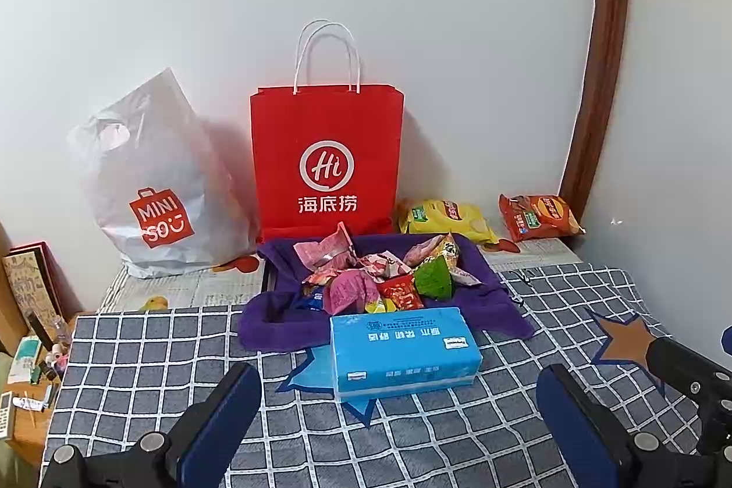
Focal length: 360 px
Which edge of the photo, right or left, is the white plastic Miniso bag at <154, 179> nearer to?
left
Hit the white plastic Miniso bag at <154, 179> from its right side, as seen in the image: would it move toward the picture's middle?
no
